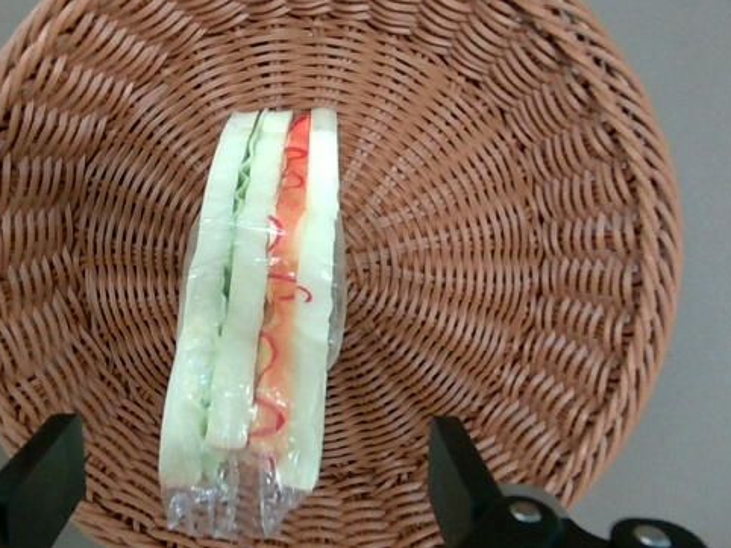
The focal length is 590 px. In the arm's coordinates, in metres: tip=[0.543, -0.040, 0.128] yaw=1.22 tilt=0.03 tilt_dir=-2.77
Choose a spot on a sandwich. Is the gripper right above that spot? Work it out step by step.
Sandwich: at (254, 321)
Spot straight below the gripper: (263, 410)
Error right in the image ≈ -0.004 m
Error up in the image ≈ 0.021 m
Image right, in the arm's axes = (cos(yaw), sin(yaw)) = (cos(1.22), sin(1.22)) = (0.344, 0.939)
Image up, in the arm's axes = (-sin(yaw), cos(yaw)) = (-0.939, 0.344)
Move = error right × image right + error up × image up = -0.004 × (0.344, 0.939) + 0.021 × (-0.939, 0.344) = (-0.021, 0.003) m
Goal = tip + move = (0.543, -0.040) + (-0.021, 0.003) = (0.522, -0.037) m
Length of the move = √((-0.021)² + 0.003²) = 0.021 m
Lined up (within 0.02 m)? 0.021 ≥ 0.02, so no
